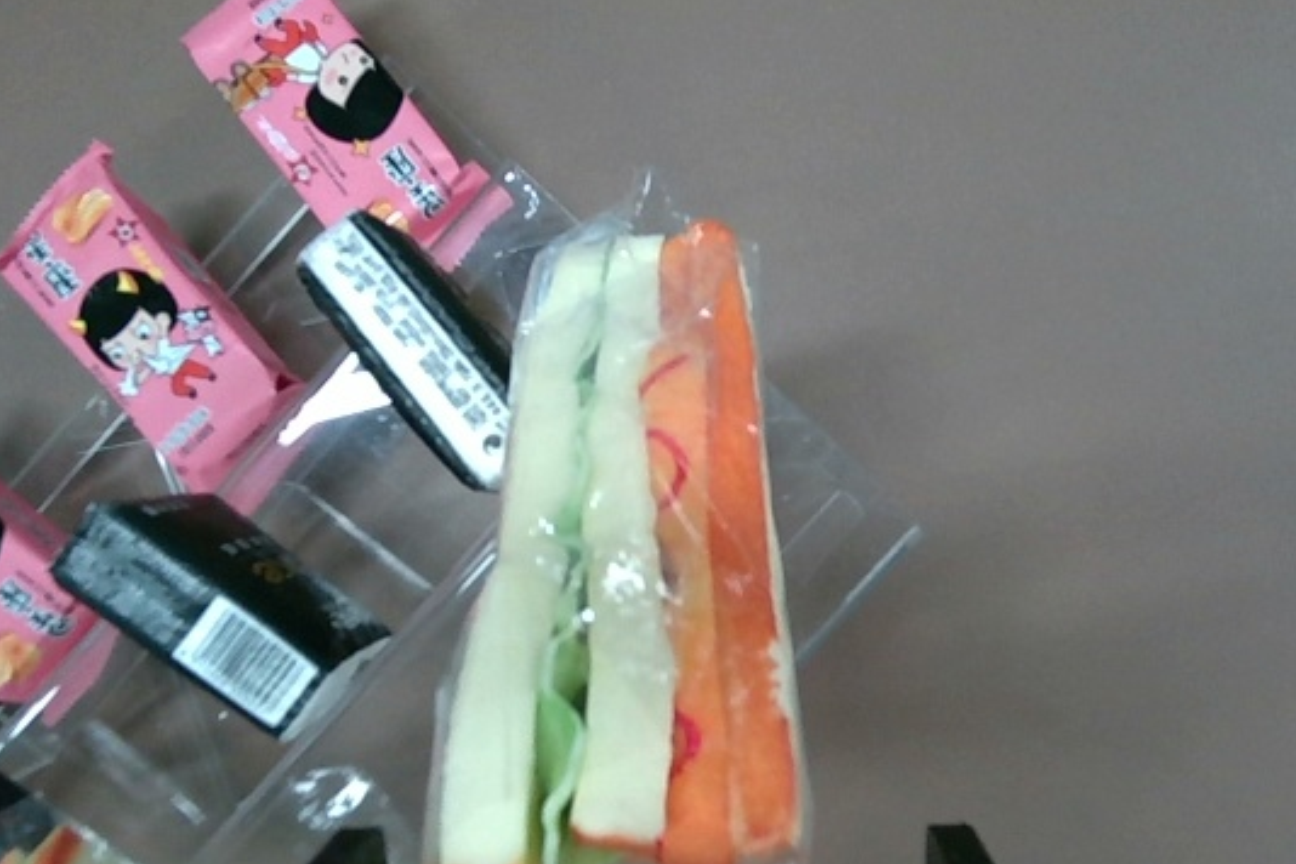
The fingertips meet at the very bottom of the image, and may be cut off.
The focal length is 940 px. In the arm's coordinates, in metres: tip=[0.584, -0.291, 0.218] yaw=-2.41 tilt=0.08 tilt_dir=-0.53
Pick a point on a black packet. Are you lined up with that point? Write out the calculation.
Black packet: at (175, 569)
Going straight down, the gripper lands at: (665, 837)
Gap right in the picture ~ -0.136 m
Gap up in the picture ~ 0.037 m
Picture right, in the arm's axes = (cos(yaw), sin(yaw)) = (cos(-2.41), sin(-2.41)) = (-0.744, -0.668)
Picture up, in the arm's axes = (-sin(yaw), cos(yaw)) = (0.668, -0.744)
Move = gap right * picture right + gap up * picture up = -0.136 * (-0.744, -0.668) + 0.037 * (0.668, -0.744) = (0.126, 0.063) m
New position = tip + move = (0.584, -0.291) + (0.126, 0.063) = (0.710, -0.228) m
Distance to move = sqrt(0.126**2 + 0.063**2) = 0.141 m
Lined up (within 0.02 m)? 0.141 >= 0.02, so no
